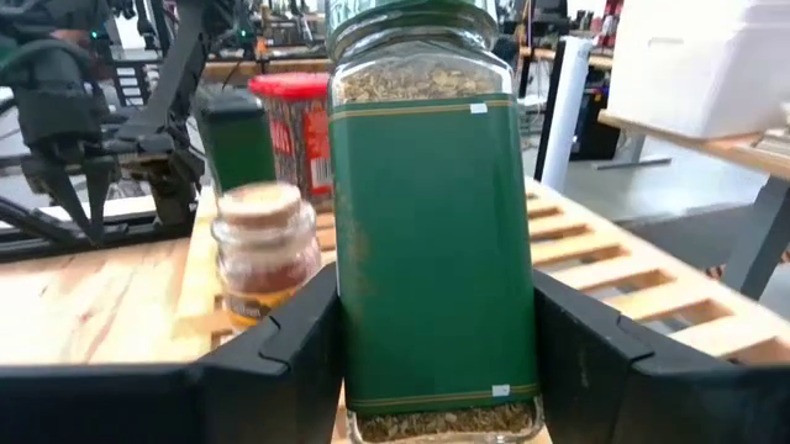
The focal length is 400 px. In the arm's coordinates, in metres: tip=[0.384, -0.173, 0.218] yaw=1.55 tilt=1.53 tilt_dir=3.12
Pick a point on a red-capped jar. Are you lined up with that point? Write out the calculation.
Red-capped jar: at (294, 123)
Going straight down, the gripper lands at: (429, 289)
Gap right in the picture: about -0.070 m
Gap up in the picture: about 0.158 m
Picture right, in the arm's axes = (cos(yaw), sin(yaw)) = (cos(1.55), sin(1.55)) = (0.021, 1.000)
Picture up, in the arm's axes = (-sin(yaw), cos(yaw)) = (-1.000, 0.021)
Move = gap right * picture right + gap up * picture up = -0.070 * (0.021, 1.000) + 0.158 * (-1.000, 0.021) = (-0.159, -0.067) m
Target = tip + move = (0.384, -0.173) + (-0.159, -0.067) = (0.225, -0.240) m
Length of the move = sqrt((-0.159)^2 + (-0.067)^2) = 0.173 m
Lined up (within 0.02 m)? 0.173 >= 0.02, so no
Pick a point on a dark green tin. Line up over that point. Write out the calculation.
Dark green tin: at (237, 141)
Going straight down, the gripper lands at: (429, 289)
Gap right in the picture: about -0.084 m
Gap up in the picture: about 0.097 m
Picture right, in the arm's axes = (cos(yaw), sin(yaw)) = (cos(1.55), sin(1.55)) = (0.021, 1.000)
Picture up, in the arm's axes = (-sin(yaw), cos(yaw)) = (-1.000, 0.021)
Move = gap right * picture right + gap up * picture up = -0.084 * (0.021, 1.000) + 0.097 * (-1.000, 0.021) = (-0.099, -0.082) m
Target = tip + move = (0.384, -0.173) + (-0.099, -0.082) = (0.285, -0.255) m
Length of the move = sqrt((-0.099)^2 + (-0.082)^2) = 0.129 m
Lined up already (within 0.02 m)? 0.129 >= 0.02, so no
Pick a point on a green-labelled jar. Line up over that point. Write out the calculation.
Green-labelled jar: at (431, 222)
Going straight down, the gripper lands at: (429, 289)
Gap right in the picture: about -0.003 m
Gap up in the picture: about -0.018 m, after correcting for the viewing angle (in raw pixels, the point is above the landing spot)
Picture right, in the arm's axes = (cos(yaw), sin(yaw)) = (cos(1.55), sin(1.55)) = (0.021, 1.000)
Picture up, in the arm's axes = (-sin(yaw), cos(yaw)) = (-1.000, 0.021)
Move = gap right * picture right + gap up * picture up = -0.003 * (0.021, 1.000) + (-0.018) * (-1.000, 0.021) = (0.018, -0.003) m
Target = tip + move = (0.384, -0.173) + (0.018, -0.003) = (0.402, -0.176) m
Length of the move = sqrt(0.018^2 + (-0.003)^2) = 0.018 m
Lined up already (within 0.02 m)? 0.018 < 0.02, so yes
